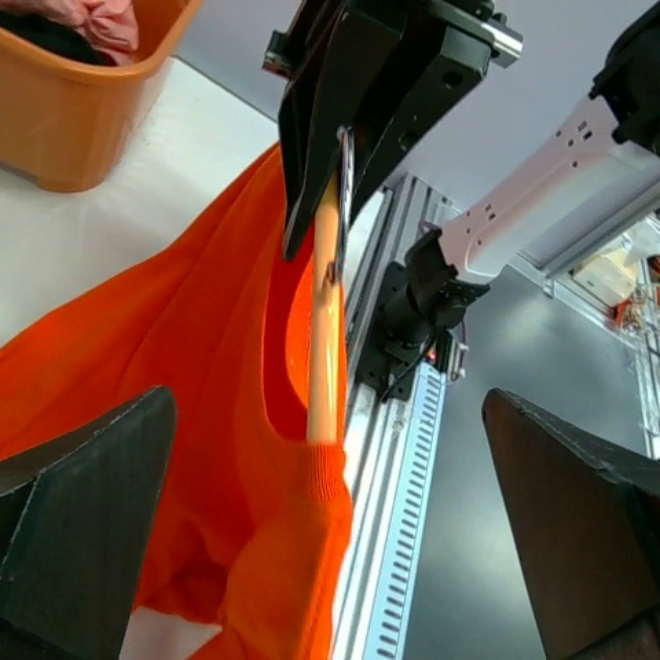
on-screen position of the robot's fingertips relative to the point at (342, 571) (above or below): above
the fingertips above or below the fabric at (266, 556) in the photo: above
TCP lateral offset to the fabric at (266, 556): left 2.7 centimeters
